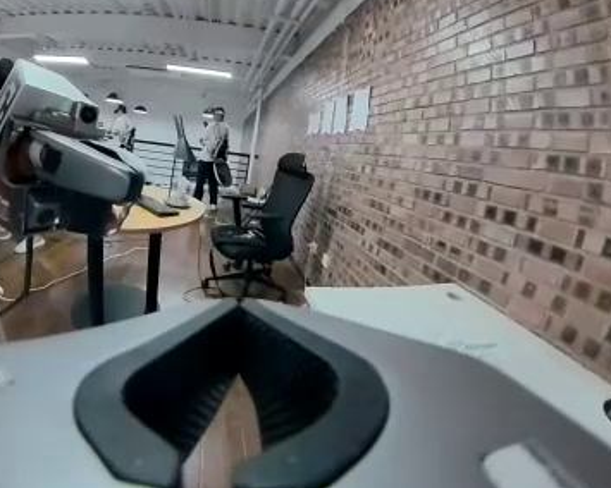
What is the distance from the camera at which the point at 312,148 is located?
2370 millimetres

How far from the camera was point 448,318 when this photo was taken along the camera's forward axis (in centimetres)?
73.6

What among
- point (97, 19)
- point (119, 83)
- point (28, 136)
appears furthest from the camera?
point (119, 83)

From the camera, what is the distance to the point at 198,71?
331.2 cm

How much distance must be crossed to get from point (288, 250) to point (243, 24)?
10.865 feet

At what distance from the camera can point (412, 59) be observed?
108.8 cm

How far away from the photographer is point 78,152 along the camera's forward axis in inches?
4.43

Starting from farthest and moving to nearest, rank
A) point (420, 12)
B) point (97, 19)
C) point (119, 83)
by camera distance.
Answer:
1. point (119, 83)
2. point (97, 19)
3. point (420, 12)

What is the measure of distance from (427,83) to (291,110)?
2397mm

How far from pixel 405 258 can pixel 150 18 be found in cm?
426.9

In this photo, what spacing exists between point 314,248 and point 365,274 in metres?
0.759

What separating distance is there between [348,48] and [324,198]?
1.201m

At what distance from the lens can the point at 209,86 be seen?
12.642 ft

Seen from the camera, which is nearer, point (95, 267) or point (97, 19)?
point (95, 267)

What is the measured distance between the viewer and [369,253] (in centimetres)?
150.9

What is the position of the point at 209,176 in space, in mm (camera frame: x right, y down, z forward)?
(-1418, -984, 3581)

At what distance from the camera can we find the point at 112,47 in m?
2.929

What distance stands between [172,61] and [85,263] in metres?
3.977

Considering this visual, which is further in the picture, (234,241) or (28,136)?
(234,241)

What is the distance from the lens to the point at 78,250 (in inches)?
69.38

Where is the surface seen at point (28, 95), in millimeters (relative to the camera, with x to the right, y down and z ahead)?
(-202, -99, 100)

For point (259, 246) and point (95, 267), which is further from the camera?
point (259, 246)

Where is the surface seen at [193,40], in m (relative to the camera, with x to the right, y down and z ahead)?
(-1.493, -2.881, 2.705)
